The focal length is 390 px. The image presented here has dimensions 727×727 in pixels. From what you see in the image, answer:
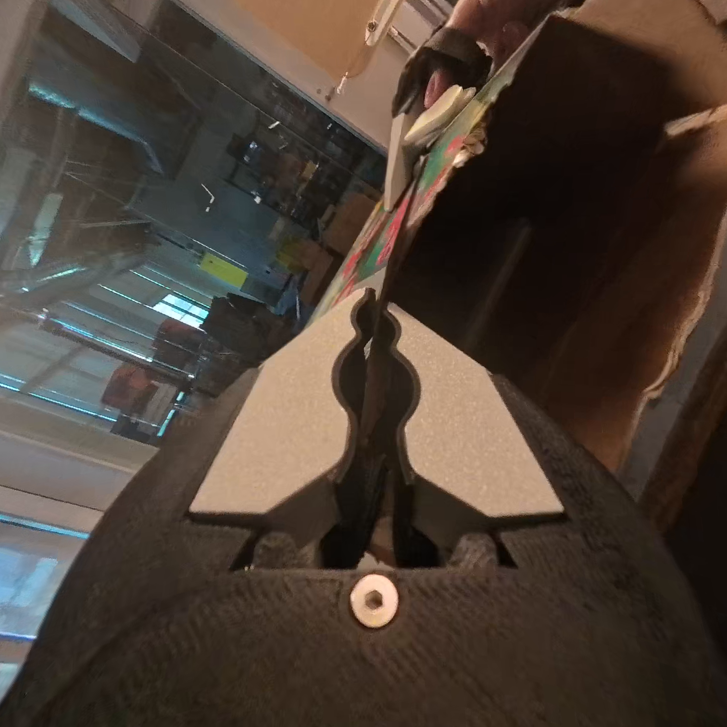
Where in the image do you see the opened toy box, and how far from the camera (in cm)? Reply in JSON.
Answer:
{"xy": [569, 186], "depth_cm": 18.4}

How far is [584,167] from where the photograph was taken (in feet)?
0.58

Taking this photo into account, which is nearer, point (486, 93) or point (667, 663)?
point (667, 663)

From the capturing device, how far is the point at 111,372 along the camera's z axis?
4874 millimetres

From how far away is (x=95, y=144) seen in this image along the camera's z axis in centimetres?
408.3

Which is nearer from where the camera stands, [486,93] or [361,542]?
[486,93]

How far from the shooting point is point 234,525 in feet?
0.22

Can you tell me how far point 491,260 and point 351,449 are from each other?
0.16 m

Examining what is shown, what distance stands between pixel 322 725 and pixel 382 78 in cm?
461.1

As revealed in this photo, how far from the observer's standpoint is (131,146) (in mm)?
4385

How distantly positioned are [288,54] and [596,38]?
4.39 meters

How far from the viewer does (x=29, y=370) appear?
13.774ft

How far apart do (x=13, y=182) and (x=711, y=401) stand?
442.0cm

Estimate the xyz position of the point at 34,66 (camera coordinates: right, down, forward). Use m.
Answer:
(-2.524, -2.303, 2.953)

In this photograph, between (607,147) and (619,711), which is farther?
(607,147)

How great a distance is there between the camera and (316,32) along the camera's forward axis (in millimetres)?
527

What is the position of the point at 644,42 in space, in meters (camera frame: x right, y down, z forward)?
(0.104, -0.120, 0.131)

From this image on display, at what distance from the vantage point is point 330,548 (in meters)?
0.20
